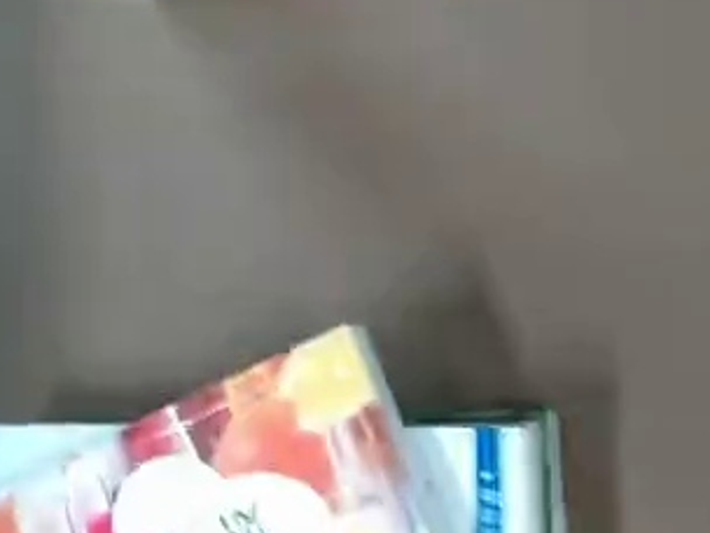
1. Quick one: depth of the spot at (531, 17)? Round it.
37 cm.
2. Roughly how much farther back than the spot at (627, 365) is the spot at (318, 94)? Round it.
6 cm.
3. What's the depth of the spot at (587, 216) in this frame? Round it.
35 cm.
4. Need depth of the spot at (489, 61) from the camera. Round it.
37 cm.
